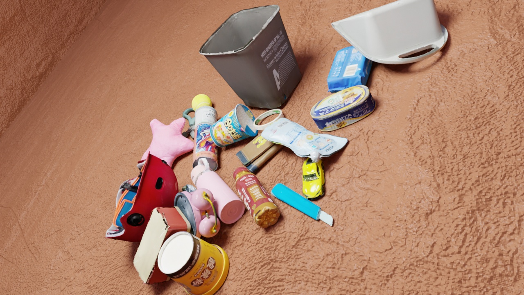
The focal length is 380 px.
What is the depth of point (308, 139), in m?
0.87
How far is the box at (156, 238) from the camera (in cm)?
86.0
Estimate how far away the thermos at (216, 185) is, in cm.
93.2
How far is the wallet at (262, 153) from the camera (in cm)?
97.0
